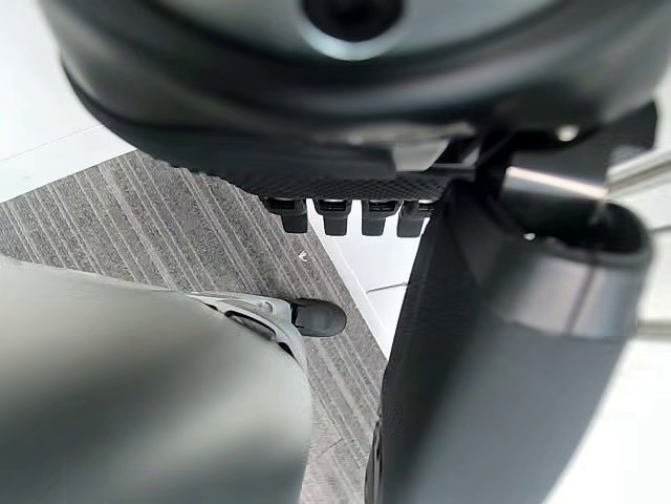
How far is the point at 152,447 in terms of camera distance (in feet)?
0.192

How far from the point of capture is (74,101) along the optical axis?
422 mm

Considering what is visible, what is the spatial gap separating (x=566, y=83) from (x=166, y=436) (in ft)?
0.295

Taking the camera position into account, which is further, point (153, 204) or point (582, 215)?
point (153, 204)

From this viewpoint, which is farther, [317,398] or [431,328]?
[317,398]

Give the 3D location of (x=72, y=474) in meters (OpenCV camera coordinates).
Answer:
(-0.039, 0.029, 0.044)

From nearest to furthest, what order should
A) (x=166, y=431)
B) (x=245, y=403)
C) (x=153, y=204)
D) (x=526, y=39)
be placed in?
(x=526, y=39) → (x=166, y=431) → (x=245, y=403) → (x=153, y=204)

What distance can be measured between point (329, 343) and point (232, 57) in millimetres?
602

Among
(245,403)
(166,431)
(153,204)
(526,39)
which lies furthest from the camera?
(153,204)

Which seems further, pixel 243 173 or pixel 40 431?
pixel 243 173

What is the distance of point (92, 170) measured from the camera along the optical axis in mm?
558

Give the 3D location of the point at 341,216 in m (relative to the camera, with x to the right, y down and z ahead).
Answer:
(-0.003, -0.019, 0.118)

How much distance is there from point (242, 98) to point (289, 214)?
0.247 feet

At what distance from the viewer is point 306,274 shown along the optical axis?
0.616 m

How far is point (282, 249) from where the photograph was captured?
60.9cm

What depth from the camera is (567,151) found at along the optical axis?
0.153 ft

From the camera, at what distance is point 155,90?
0.047 metres

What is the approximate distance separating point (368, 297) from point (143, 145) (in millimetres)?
491

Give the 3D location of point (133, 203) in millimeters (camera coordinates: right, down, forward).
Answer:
(-388, -116, 566)

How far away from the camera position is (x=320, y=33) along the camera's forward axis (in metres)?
0.040

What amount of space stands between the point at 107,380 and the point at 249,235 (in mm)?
563

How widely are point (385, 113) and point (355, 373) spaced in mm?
623

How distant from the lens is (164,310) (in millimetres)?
100
